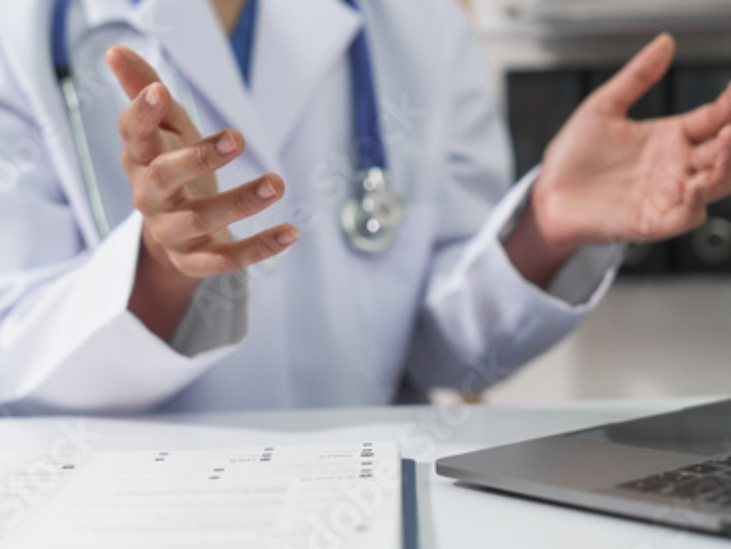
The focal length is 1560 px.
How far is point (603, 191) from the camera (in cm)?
127.9
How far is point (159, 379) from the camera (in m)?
1.174
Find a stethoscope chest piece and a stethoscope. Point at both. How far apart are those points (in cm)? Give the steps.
Stethoscope chest piece: pixel (373, 215), depth: about 136.8 cm
Stethoscope: pixel (367, 145), depth: about 139.3 cm
Gap in the image plane: about 6.3 cm
Depth gap = 139.3 - 136.8 = 2.5 cm
Straight-line distance = sqrt(gap in the image plane^2 + depth gap^2) = sqrt(6.3^2 + 2.5^2) = 6.8 cm
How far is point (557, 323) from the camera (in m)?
1.313
